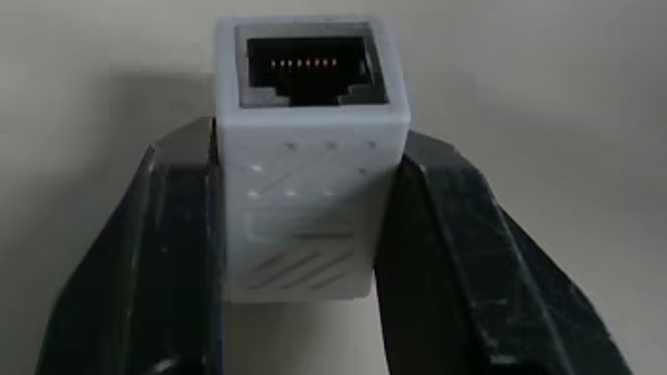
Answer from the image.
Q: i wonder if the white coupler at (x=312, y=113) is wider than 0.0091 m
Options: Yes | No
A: Yes
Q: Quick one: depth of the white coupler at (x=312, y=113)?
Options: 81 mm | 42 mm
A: 81 mm
